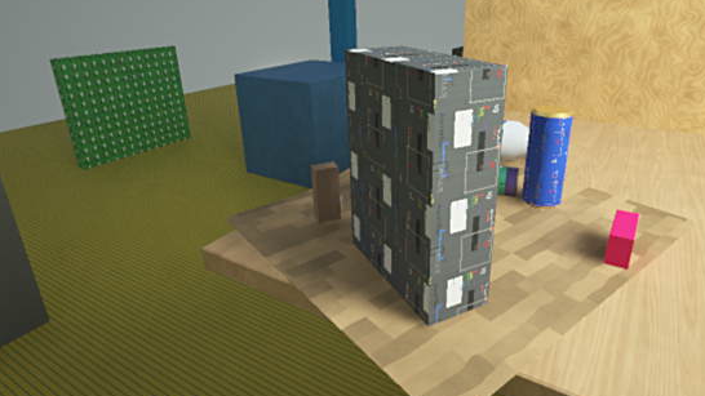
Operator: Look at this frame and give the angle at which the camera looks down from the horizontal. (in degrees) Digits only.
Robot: 25
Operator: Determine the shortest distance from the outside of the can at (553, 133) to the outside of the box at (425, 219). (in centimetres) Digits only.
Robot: 19
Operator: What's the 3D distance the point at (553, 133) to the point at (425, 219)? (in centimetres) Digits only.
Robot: 29
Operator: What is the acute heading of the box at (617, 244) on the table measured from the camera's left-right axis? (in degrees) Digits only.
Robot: 55
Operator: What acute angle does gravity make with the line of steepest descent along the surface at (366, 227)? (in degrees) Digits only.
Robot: 0
